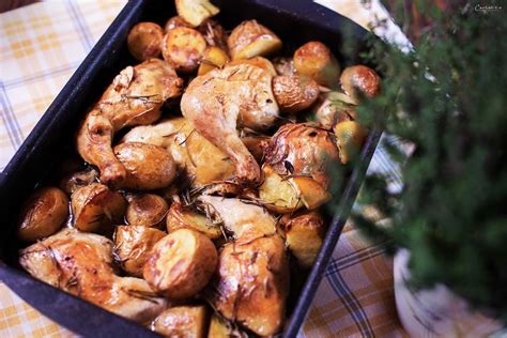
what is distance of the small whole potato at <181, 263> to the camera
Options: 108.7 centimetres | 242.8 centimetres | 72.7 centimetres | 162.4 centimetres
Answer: 72.7 centimetres
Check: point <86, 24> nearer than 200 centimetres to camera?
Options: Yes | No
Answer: Yes
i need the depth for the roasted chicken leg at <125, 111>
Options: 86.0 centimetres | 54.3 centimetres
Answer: 86.0 centimetres
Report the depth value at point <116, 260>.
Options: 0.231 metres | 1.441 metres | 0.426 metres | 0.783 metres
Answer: 0.783 metres
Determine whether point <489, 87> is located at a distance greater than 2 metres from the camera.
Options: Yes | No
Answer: No
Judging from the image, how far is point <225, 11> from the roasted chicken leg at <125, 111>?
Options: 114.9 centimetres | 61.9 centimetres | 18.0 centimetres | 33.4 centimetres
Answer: 18.0 centimetres
